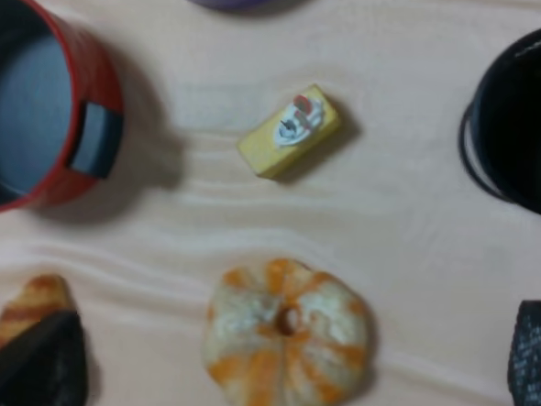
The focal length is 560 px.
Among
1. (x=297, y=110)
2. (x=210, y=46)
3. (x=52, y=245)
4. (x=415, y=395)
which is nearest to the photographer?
(x=297, y=110)

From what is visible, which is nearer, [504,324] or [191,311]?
[504,324]

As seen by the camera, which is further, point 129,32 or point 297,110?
point 129,32

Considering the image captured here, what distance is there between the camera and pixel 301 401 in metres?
0.339

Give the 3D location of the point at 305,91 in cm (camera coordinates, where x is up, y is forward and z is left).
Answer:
(6.9, 34.3, -2.2)

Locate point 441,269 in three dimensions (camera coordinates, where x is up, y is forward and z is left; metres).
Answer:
(-0.043, 0.359, -0.110)

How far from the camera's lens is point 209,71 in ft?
1.277

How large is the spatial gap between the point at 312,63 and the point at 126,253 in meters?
0.188

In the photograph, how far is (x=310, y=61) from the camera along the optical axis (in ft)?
1.227

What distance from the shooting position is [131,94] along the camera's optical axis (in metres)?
0.402

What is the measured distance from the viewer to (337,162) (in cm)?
37.1

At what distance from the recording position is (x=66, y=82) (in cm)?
41.1

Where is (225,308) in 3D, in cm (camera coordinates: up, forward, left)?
(-6.8, 36.3, 2.9)

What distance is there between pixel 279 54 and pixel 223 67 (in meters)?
0.040

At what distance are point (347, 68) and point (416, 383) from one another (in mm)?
211

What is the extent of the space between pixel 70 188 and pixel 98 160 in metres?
0.051

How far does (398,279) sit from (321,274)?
0.050 metres

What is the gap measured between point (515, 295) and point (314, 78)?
189 millimetres

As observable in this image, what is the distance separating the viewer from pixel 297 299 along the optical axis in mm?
366

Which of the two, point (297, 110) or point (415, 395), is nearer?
point (297, 110)

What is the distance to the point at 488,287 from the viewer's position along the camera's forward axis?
13.89 inches

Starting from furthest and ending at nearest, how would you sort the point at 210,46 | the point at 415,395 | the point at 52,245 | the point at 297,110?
the point at 52,245, the point at 210,46, the point at 415,395, the point at 297,110

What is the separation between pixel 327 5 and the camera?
0.371 meters
